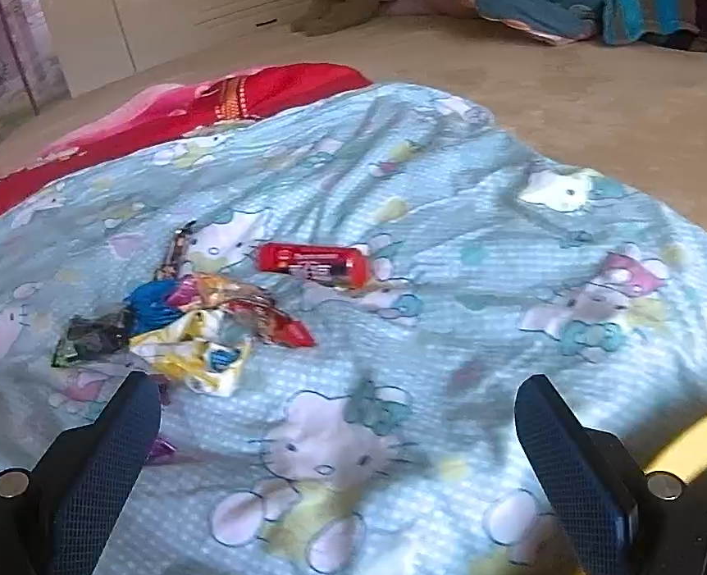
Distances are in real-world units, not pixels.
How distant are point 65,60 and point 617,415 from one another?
9.642 feet

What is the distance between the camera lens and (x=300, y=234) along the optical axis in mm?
457

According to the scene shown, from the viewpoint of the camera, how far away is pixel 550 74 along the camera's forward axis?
0.793 metres

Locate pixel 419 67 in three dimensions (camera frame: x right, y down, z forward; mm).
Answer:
(135, -438, 937)

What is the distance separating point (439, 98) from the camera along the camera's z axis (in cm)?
65.9

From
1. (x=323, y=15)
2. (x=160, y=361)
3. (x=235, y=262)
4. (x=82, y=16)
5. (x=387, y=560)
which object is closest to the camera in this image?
(x=387, y=560)

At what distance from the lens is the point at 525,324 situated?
0.309 m

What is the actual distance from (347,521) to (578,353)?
0.163 metres

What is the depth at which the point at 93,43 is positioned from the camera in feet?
7.406

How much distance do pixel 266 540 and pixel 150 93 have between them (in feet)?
3.083

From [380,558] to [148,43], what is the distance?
2.856 metres

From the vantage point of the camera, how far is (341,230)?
17.20 inches

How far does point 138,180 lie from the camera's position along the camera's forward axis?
0.606m

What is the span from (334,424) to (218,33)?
2778mm

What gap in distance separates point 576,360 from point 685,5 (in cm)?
97.4

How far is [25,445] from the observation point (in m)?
0.271

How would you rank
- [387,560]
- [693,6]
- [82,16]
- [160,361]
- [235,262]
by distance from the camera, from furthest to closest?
1. [82,16]
2. [693,6]
3. [235,262]
4. [160,361]
5. [387,560]

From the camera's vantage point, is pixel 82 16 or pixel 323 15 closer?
pixel 323 15

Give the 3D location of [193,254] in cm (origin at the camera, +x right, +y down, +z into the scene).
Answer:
(-15.1, -3.0, 45.8)

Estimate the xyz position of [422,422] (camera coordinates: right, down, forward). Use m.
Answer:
(0.038, 0.073, 0.265)

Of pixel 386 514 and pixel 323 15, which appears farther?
pixel 323 15

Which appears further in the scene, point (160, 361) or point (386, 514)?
point (160, 361)

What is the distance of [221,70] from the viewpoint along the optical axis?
132.4 centimetres
